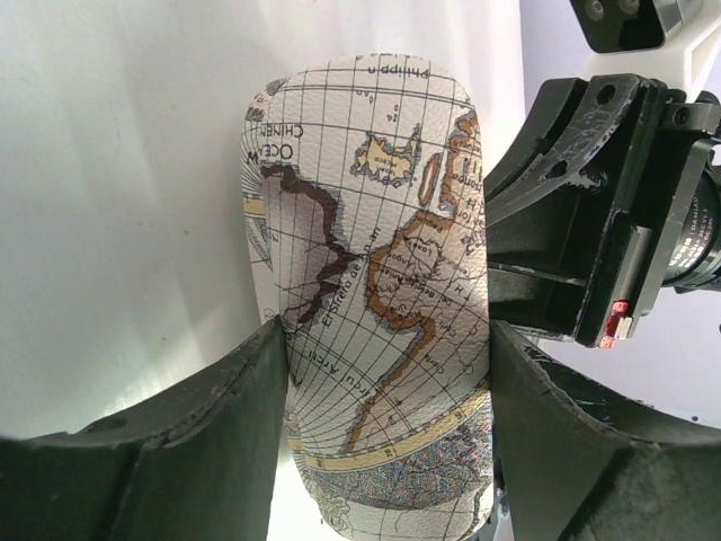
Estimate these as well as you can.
Q: Please tell me the depth of point [268, 216] as seen from the camera. Use meters.
A: 0.127 metres.
Q: Find the distance between point [230, 324] and the camera. Use meters.
A: 0.173 metres.
Q: Which of point [390, 319] and point [683, 130] is the camera farther from?
A: Point [683, 130].
